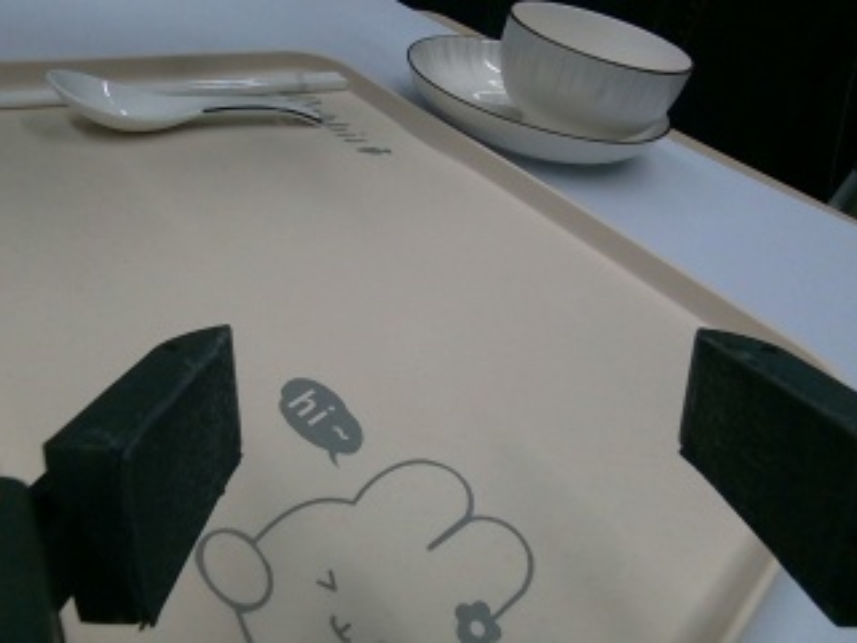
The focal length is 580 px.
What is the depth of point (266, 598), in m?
0.135
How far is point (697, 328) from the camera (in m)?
0.253
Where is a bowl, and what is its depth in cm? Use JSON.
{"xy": [595, 73], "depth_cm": 31.5}
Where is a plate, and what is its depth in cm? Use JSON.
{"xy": [453, 60], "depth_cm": 43.5}
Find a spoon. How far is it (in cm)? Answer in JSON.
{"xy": [119, 105], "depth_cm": 29.3}
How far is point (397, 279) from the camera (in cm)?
23.8
